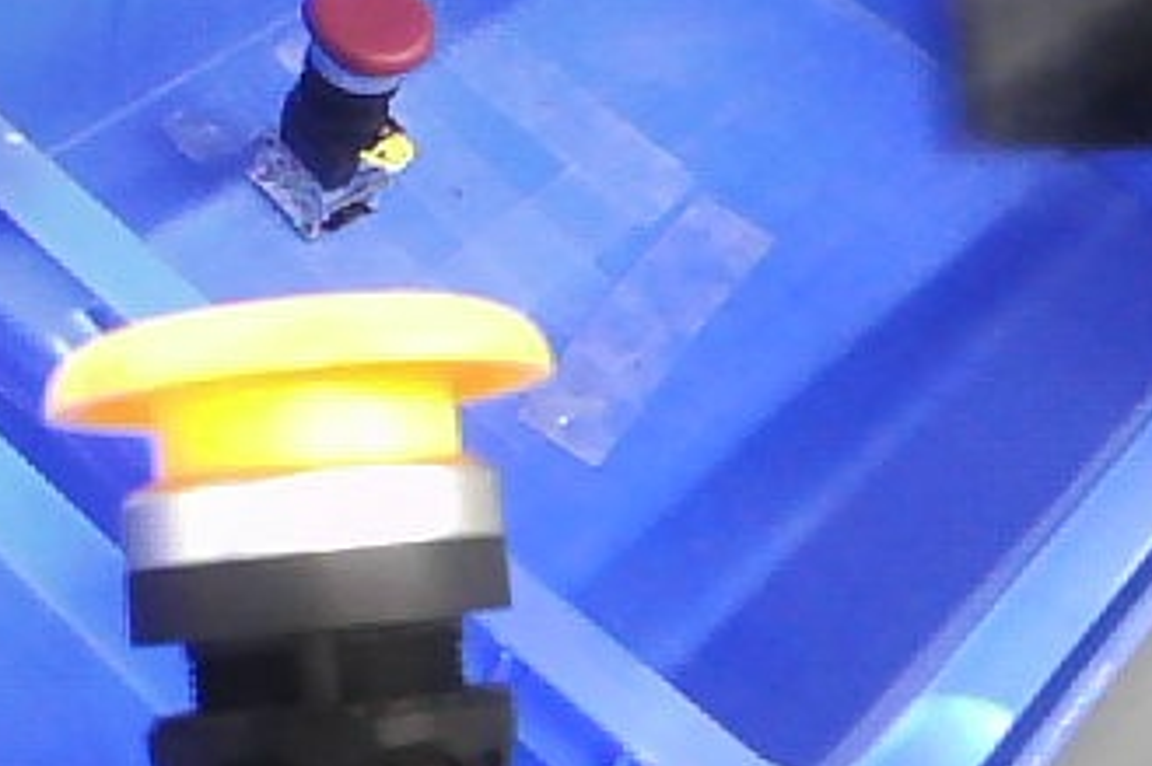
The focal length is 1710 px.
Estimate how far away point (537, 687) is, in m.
0.288
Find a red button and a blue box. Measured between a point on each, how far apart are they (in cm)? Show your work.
Red button: at (369, 19), depth ≈ 49.0 cm
Blue box: at (915, 407), depth ≈ 55.6 cm
Gap across the image ≈ 20.6 cm
Depth gap = 55.6 - 49.0 = 6.6 cm
Total distance = sqrt(gap across the image^2 + depth gap^2) = sqrt(20.6^2 + 6.6^2) = 21.6 cm
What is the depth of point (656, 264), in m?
0.569
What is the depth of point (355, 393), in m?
0.104
